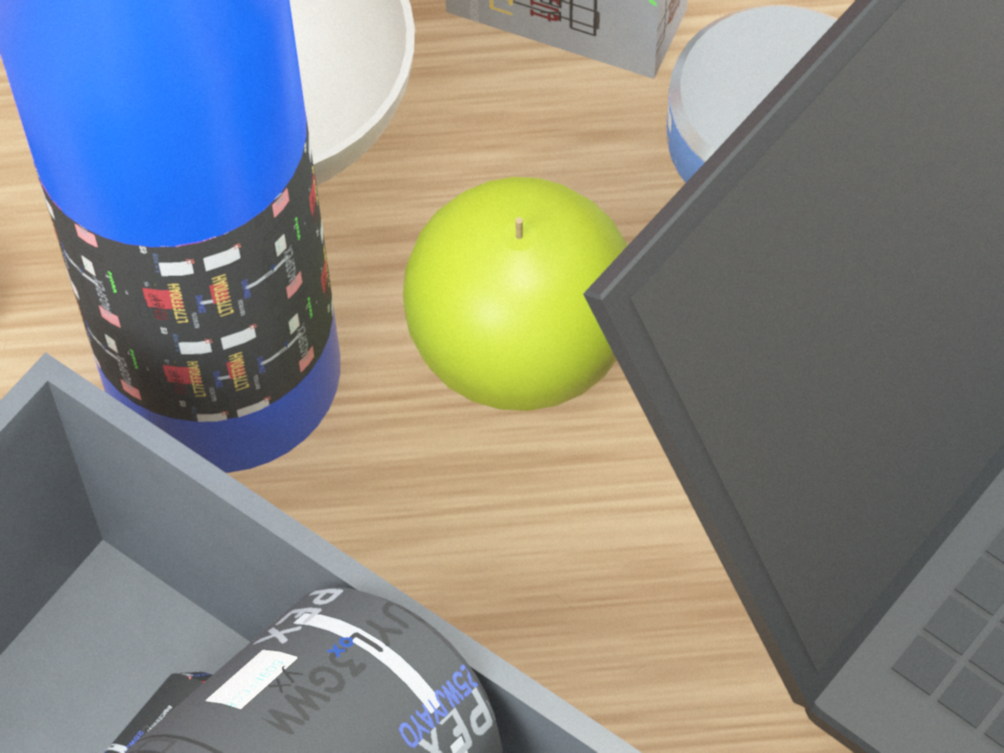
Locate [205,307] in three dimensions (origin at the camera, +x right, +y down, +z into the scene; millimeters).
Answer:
(-96, -22, 845)

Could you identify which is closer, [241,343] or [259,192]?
[259,192]

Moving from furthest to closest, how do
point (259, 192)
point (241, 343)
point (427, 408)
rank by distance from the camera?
point (427, 408) → point (241, 343) → point (259, 192)

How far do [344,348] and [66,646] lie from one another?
153 millimetres

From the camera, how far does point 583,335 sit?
90.3cm

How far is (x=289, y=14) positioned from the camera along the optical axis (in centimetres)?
77.9

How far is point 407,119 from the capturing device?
1021 mm

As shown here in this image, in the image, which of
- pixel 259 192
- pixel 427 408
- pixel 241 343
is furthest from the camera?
pixel 427 408

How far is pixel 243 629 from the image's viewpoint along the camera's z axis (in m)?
0.90

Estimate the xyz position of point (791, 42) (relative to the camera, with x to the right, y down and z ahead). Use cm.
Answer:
(11.1, -12.7, 99.3)

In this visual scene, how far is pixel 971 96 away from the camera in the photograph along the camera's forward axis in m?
0.86

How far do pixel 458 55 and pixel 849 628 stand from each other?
0.29 meters

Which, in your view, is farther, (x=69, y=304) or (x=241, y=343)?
(x=69, y=304)

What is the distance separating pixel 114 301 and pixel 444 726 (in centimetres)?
19.1

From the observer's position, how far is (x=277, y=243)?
2.749ft

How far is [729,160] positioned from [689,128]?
18.9cm

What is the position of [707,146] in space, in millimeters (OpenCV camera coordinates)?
(77, -86, 971)

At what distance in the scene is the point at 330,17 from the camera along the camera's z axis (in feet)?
3.36

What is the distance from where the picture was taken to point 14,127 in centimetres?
102.2

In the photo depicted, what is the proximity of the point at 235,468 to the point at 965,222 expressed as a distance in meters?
0.28

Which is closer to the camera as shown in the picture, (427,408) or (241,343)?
(241,343)

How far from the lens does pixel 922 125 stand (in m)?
0.85

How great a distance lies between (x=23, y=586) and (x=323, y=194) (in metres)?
0.20
